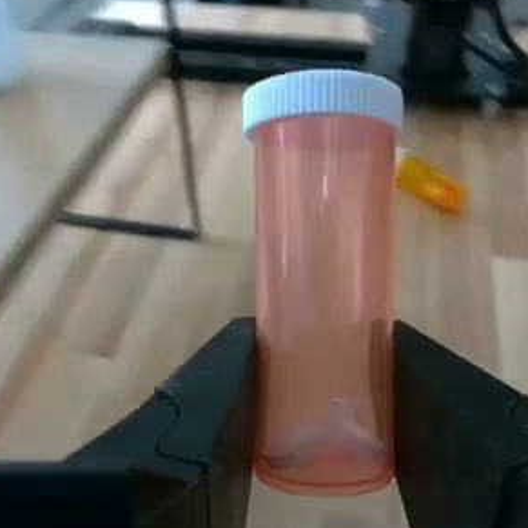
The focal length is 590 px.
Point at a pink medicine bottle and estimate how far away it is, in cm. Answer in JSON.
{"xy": [320, 115], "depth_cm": 9.3}
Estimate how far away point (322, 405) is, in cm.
9.0
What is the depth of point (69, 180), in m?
0.242
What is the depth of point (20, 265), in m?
0.212
